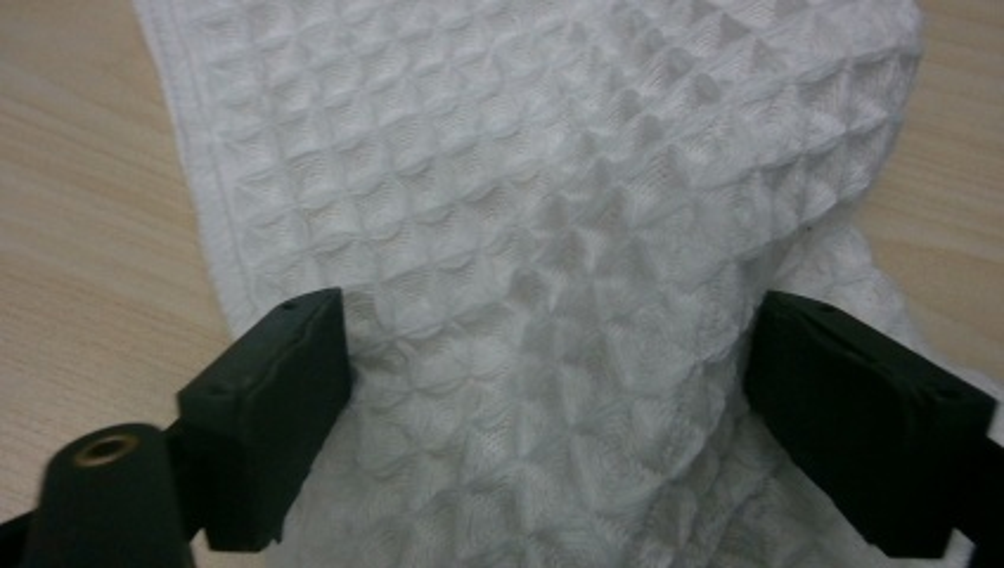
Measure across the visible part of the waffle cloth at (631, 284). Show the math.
True size ≈ 12.9 cm
Opposite edges: (216, 284), (889, 284)
Apparent size = 889 - 216 = 673 px
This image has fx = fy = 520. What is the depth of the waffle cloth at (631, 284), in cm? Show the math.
Distance = focal length * true size / apparent size = 520 * 12.9 / 673 = 10.0 cm
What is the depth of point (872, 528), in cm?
6.4
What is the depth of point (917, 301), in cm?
10.9
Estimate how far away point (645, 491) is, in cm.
7.4
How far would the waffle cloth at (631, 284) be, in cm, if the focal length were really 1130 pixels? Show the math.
Distance = focal length * true size / apparent size = 1130 * 12.9 / 673 = 21.7 cm
